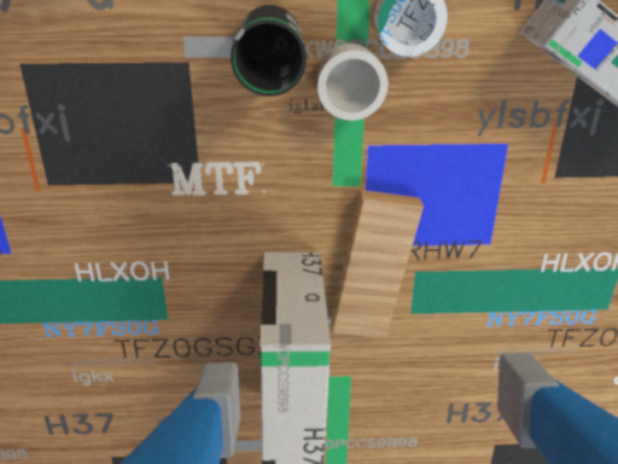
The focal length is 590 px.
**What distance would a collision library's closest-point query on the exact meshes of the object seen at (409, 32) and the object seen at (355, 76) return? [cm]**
0.7

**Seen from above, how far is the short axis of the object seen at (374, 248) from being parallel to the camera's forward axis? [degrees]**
81

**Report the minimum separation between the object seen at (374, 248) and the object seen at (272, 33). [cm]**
7.9

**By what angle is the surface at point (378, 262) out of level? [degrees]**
0

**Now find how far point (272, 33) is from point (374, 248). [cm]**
12.6

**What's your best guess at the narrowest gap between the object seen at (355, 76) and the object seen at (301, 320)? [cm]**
8.7

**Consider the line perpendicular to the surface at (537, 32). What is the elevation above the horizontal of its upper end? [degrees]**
0

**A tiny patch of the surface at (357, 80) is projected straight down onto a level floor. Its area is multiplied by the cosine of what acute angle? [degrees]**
0

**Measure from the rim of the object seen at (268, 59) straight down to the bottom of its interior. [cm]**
4.4

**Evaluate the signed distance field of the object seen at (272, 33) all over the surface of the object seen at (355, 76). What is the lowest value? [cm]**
1.1

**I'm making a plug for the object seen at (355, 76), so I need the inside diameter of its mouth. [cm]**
2.5

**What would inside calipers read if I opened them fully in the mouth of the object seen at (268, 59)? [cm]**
2.8

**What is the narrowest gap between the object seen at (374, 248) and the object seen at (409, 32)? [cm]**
7.7

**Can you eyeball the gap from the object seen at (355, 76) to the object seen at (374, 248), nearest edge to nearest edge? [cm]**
4.7

